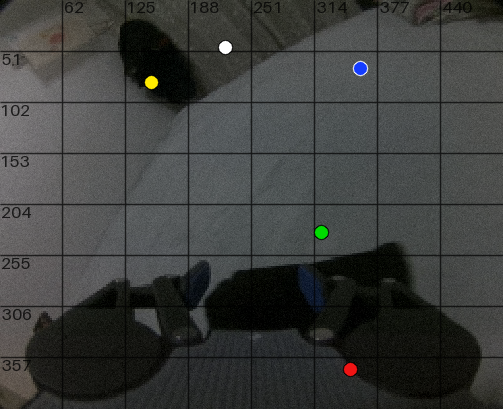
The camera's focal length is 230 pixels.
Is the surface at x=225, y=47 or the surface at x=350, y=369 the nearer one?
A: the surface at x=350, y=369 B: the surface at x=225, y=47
A: the surface at x=350, y=369
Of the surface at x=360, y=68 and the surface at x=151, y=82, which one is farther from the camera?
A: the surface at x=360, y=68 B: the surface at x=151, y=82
B: the surface at x=151, y=82
